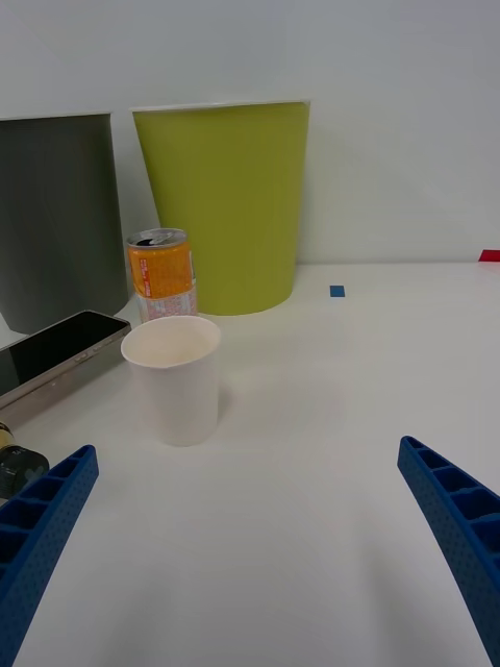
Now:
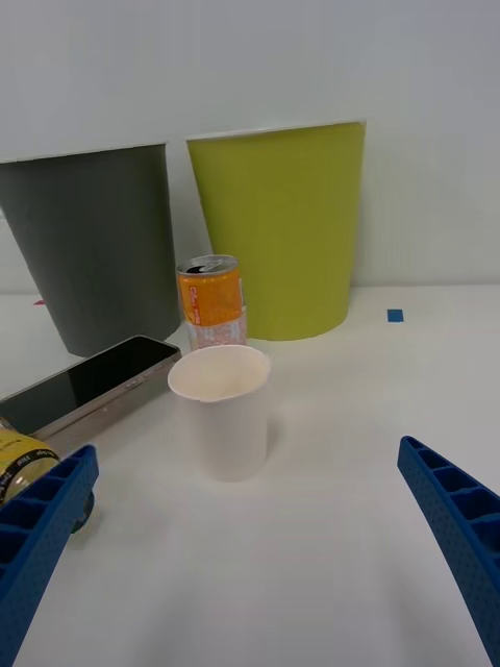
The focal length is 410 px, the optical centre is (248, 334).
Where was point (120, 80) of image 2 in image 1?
[57, 41]
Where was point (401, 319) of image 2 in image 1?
[343, 294]
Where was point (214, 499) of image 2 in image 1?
[168, 463]
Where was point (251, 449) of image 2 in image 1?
[203, 415]
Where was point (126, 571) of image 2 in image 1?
[84, 534]
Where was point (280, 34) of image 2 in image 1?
[227, 7]
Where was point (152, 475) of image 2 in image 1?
[106, 445]
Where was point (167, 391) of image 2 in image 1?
[117, 364]
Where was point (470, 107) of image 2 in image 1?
[406, 94]
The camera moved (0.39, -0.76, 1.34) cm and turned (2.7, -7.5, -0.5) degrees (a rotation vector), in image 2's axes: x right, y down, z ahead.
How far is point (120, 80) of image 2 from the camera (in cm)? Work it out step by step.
Match in image 1: (57, 41)
Lens distortion: small
Corrected for the turn = (57, 41) rotated by (-2.7, 7.5, 0.5) degrees = (126, 81)
Shift in x = 126 - 120 = 6 px, too small to triangulate
Depth by eye: about 54.4 cm
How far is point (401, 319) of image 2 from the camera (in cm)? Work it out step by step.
Match in image 1: (343, 294)
Lens distortion: small
Corrected for the turn = (343, 294) rotated by (-2.7, 7.5, 0.5) degrees = (402, 313)
Shift in y = 313 - 319 = -6 px, too small to triangulate
Depth by eye: about 50.3 cm
